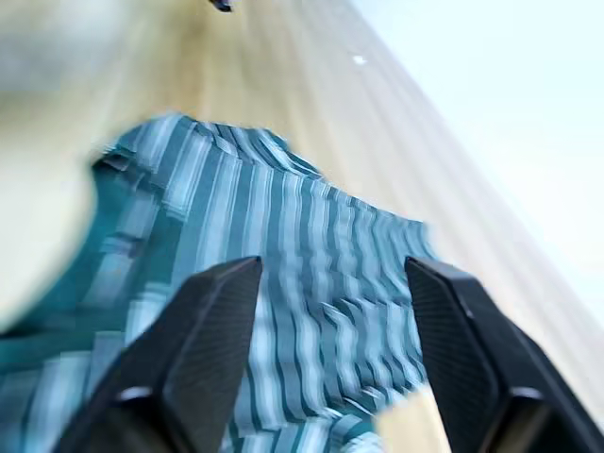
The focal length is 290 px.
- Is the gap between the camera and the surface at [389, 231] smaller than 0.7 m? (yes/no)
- yes
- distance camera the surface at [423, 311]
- Estimated at 0.086 m.
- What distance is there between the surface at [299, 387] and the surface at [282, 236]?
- It comes to 0.140 m.
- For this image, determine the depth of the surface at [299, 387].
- Maybe 0.222 m.
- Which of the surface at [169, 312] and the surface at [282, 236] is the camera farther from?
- It's the surface at [282, 236].
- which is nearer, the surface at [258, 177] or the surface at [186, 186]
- The surface at [186, 186] is nearer the lens.
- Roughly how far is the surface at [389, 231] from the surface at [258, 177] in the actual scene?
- About 0.204 m apart.
